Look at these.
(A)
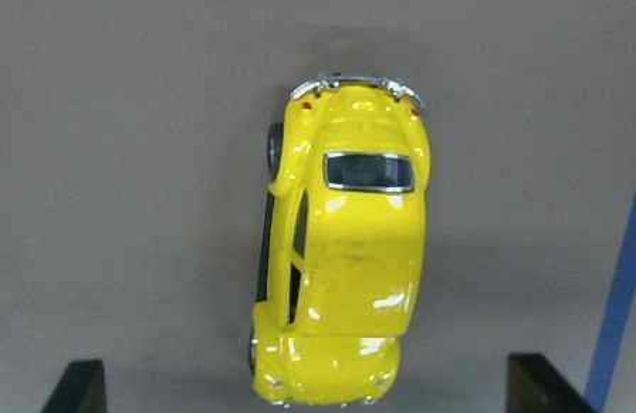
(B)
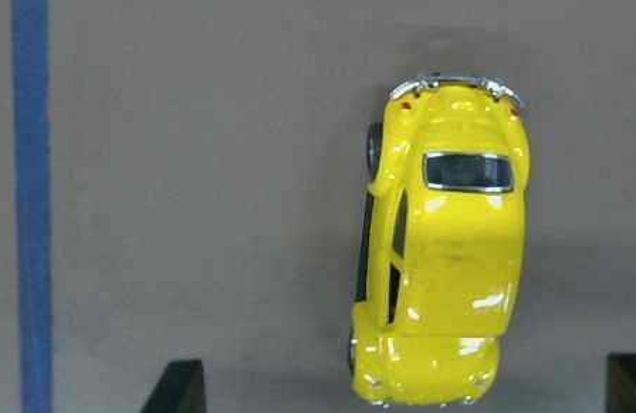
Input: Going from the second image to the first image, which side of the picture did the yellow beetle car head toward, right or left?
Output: Left.
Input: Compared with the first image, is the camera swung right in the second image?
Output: No.
